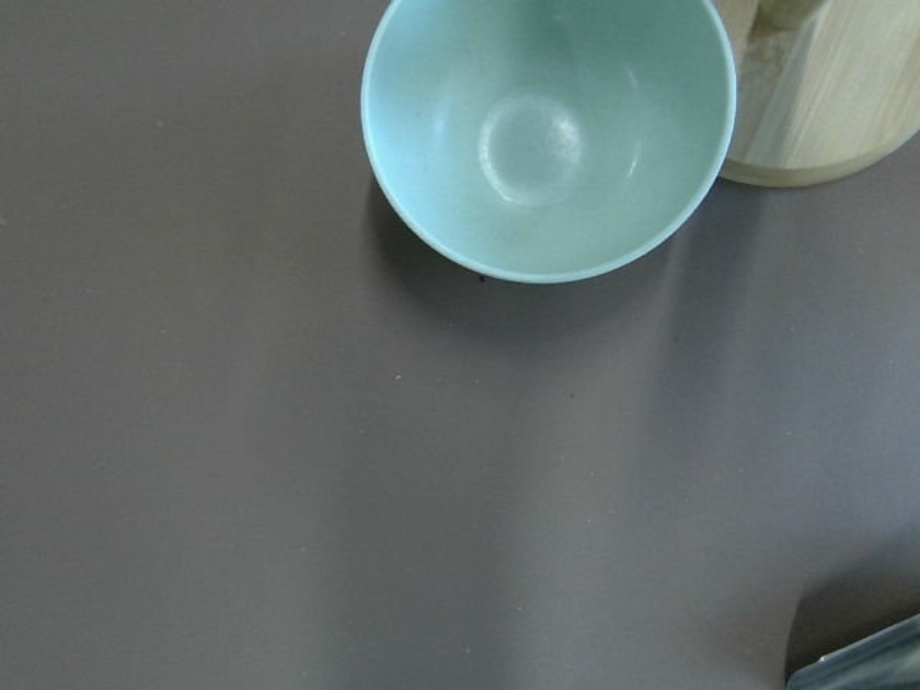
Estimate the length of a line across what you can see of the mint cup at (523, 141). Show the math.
Real size: about 13.0 cm
Opposite edges: (365, 141), (729, 141)
Apparent size = 729 - 365 = 364 px
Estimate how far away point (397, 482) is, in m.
0.300
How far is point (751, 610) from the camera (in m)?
0.285
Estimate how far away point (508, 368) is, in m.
0.296
